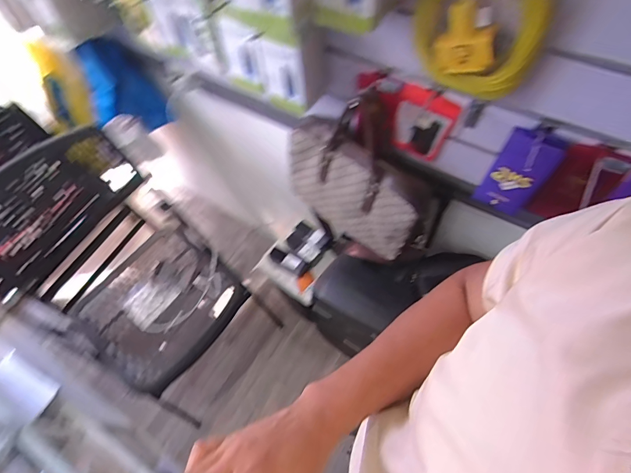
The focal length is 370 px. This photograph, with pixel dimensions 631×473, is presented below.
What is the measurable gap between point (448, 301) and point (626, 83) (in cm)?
37.8

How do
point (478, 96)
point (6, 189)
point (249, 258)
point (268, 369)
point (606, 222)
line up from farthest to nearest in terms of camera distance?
point (249, 258) > point (268, 369) > point (6, 189) > point (478, 96) > point (606, 222)

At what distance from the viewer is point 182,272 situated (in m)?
1.17

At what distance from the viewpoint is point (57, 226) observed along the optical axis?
126.9 cm

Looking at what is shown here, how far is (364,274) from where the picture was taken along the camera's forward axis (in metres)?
1.04

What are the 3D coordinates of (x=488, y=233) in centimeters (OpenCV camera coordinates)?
(39.5, -0.7, 84.9)

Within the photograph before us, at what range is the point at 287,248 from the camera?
1.25m

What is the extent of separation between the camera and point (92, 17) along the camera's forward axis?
819 mm

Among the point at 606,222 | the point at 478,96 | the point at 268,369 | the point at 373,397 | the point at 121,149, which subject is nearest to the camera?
the point at 606,222

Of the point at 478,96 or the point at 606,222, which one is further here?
the point at 478,96

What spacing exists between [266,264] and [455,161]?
2.319ft

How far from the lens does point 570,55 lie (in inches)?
19.53

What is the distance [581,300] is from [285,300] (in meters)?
1.30

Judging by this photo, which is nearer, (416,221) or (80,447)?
(416,221)

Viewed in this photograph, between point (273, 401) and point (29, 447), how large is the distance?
0.79m

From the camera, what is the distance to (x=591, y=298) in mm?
214

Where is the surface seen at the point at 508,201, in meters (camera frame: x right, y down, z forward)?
(0.350, -0.064, 0.675)

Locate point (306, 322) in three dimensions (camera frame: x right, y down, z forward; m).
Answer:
(-0.037, 0.339, 1.460)

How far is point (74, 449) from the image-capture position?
3.328 ft

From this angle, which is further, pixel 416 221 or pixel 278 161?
pixel 278 161

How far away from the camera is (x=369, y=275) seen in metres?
1.04

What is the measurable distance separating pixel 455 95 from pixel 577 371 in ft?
1.72

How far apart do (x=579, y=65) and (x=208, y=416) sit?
1.44m
